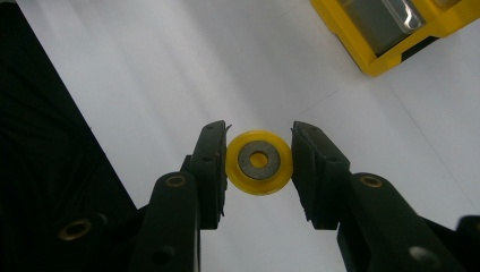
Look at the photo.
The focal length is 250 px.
Teleop here, how wide is the grey washer so I can set the jaws in centimetres? Just the number.
1.6
What is the distance between the camera and the grey washer in centimetres? Just the number.
9.5
Please compute the straight-line distance between the small yellow wheel seen at [258, 167] and the grey washer seen at [257, 146]. (Unit: centimetres) Just the number.
0.8
